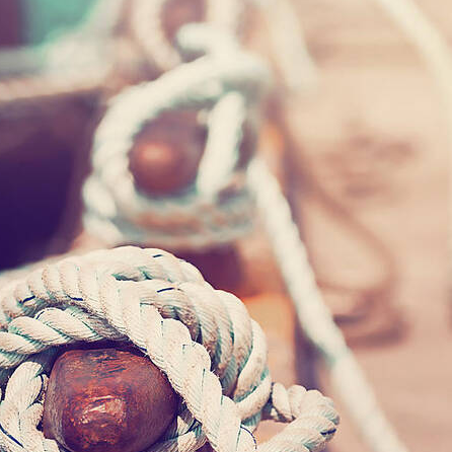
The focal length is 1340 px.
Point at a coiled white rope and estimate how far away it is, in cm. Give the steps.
Position in the image: (219, 160)
Endpoints: (136, 241), (233, 39)
Apparent size = sqrt((233 - 136)**2 + (241 - 39)**2) = 224 px
Physical size ~ 29.0 cm
Distance from the camera = focal length * physical size / apparent size = 1340 * 29.0 / 224 = 173.5 cm
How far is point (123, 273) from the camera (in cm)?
114.3
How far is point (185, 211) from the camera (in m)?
1.688
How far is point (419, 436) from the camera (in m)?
1.922
